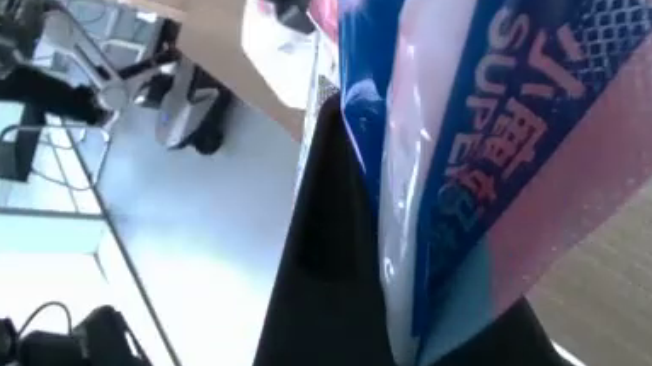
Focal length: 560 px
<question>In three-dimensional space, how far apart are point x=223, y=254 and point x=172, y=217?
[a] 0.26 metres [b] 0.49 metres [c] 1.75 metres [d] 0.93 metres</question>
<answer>b</answer>
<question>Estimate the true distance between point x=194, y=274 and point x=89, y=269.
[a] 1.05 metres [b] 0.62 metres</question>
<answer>a</answer>
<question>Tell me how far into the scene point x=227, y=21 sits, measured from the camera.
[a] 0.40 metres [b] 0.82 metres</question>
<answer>b</answer>
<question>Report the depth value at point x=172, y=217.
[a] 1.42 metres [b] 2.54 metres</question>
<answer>b</answer>
